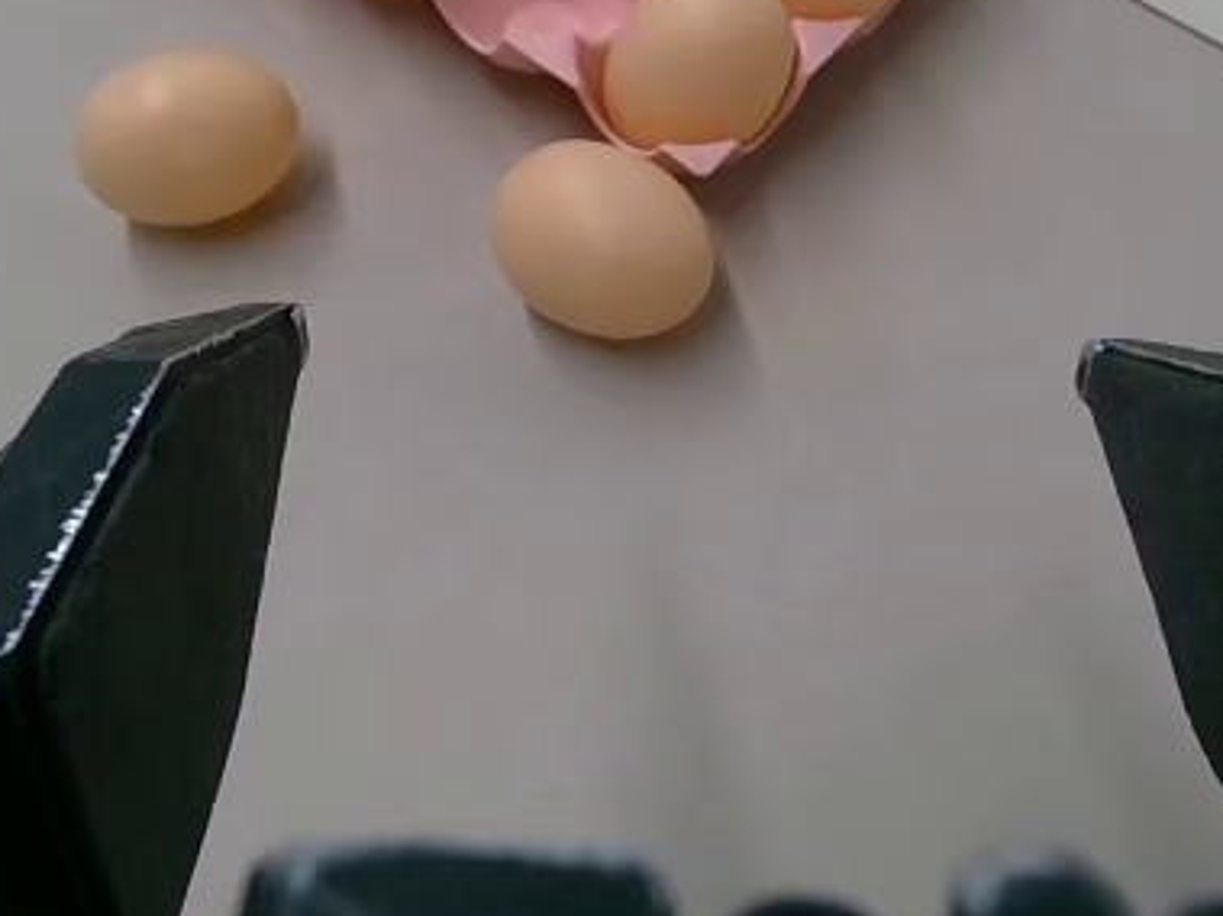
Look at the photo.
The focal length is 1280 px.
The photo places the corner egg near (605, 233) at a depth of 9.9 in.
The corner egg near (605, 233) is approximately 1.8 in in width.
